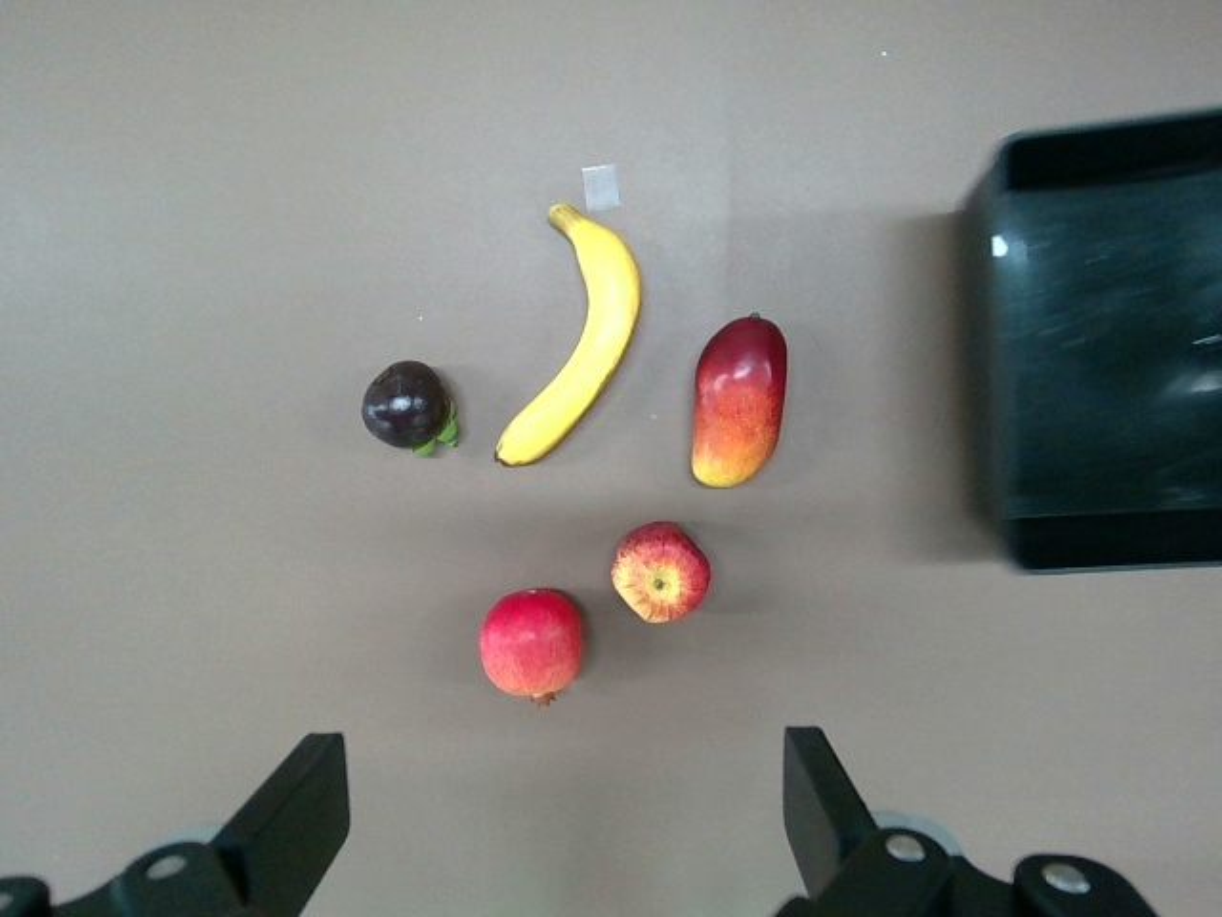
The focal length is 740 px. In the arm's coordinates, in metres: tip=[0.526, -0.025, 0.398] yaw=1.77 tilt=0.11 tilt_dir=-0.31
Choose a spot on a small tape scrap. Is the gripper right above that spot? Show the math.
Small tape scrap: at (602, 186)
Where the gripper would land: (630, 453)
Offset right in the picture ≈ -0.016 m
Offset up in the picture ≈ 0.193 m
Picture right, in the arm's axes = (cos(yaw), sin(yaw)) = (cos(1.77), sin(1.77)) = (-0.198, 0.980)
Picture up, in the arm's axes = (-sin(yaw), cos(yaw)) = (-0.980, -0.198)
Move = offset right * picture right + offset up * picture up = -0.016 * (-0.198, 0.980) + 0.193 * (-0.980, -0.198) = (-0.186, -0.054) m
Goal = tip + move = (0.526, -0.025) + (-0.186, -0.054) = (0.340, -0.079) m
Distance to move = sqrt((-0.186)^2 + (-0.054)^2) = 0.194 m
Lined up (within 0.02 m)? 0.194 >= 0.02, so no
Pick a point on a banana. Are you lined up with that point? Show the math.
Banana: at (608, 321)
Where the gripper would land: (630, 453)
Offset right in the picture ≈ -0.013 m
Offset up in the picture ≈ 0.097 m
Picture right, in the arm's axes = (cos(yaw), sin(yaw)) = (cos(1.77), sin(1.77)) = (-0.198, 0.980)
Picture up, in the arm's axes = (-sin(yaw), cos(yaw)) = (-0.980, -0.198)
Move = offset right * picture right + offset up * picture up = -0.013 * (-0.198, 0.980) + 0.097 * (-0.980, -0.198) = (-0.092, -0.032) m
Goal = tip + move = (0.526, -0.025) + (-0.092, -0.032) = (0.434, -0.057) m
Distance to move = sqrt((-0.092)^2 + (-0.032)^2) = 0.097 m
Lined up (within 0.02 m)? 0.097 >= 0.02, so no
